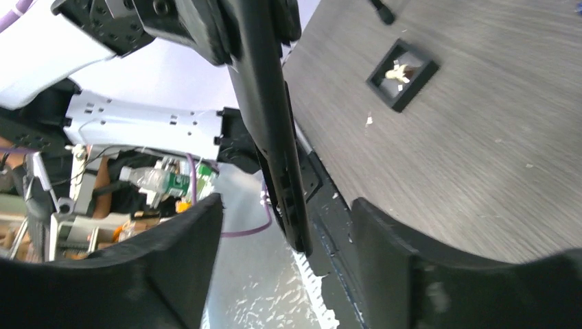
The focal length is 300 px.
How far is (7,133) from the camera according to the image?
0.342 m

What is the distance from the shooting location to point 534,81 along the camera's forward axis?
10.17 inches

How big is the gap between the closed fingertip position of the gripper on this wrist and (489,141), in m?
0.231

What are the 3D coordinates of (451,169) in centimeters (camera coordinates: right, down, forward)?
(16.2, 0.4, 30.1)

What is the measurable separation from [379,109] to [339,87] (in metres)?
0.105

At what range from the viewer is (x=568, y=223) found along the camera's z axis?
219mm

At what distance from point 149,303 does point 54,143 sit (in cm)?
41.2

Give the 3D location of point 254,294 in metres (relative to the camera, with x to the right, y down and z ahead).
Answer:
(-0.070, 0.234, 0.536)

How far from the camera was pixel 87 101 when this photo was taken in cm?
38.7

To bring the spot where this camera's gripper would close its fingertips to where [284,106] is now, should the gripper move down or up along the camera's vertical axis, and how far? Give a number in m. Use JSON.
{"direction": "up", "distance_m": 0.036}

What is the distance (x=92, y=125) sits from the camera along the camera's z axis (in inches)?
14.97

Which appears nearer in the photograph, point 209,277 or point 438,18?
point 209,277

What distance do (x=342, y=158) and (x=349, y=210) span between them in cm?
8.0

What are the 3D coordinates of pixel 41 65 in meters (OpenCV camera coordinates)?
(-0.236, -0.094, 0.276)

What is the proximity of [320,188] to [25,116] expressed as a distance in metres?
0.388

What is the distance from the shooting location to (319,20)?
0.581 m

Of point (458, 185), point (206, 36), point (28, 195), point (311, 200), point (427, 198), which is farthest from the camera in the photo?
point (28, 195)

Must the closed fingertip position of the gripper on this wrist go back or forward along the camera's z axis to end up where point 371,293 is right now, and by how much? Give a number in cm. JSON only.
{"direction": "back", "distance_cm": 4.4}

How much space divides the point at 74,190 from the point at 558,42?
854 millimetres

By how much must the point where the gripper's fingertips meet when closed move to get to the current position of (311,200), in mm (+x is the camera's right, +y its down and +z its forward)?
(33, 39, 320)

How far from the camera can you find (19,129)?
0.342 m

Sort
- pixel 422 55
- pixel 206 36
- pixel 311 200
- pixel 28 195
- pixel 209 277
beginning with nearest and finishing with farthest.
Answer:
1. pixel 206 36
2. pixel 209 277
3. pixel 422 55
4. pixel 311 200
5. pixel 28 195

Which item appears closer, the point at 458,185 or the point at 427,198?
the point at 458,185

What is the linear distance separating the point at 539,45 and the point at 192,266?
33.2 cm

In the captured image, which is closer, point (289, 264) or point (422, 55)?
point (422, 55)

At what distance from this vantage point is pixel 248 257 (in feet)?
1.931

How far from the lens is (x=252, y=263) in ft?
1.858
